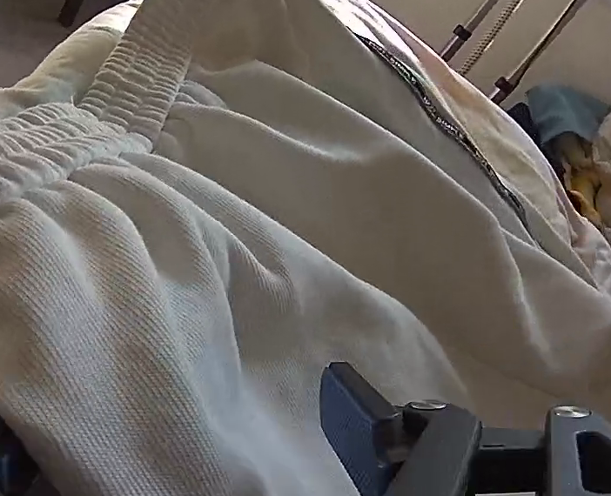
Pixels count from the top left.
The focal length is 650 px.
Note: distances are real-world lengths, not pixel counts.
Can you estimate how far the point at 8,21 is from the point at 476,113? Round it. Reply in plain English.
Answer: The actual distance between the point at 476,113 and the point at 8,21 is close to 1.17m.
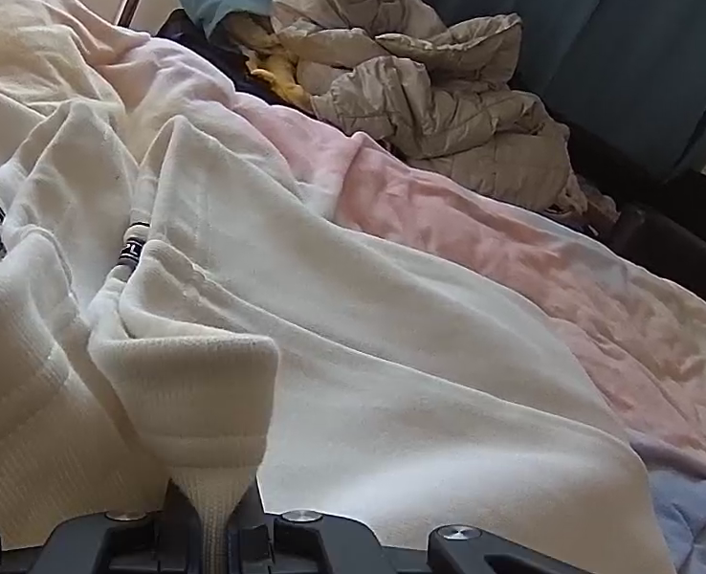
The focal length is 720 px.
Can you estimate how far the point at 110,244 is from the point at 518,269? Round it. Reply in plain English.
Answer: The actual distance between the point at 518,269 and the point at 110,244 is close to 0.40m.
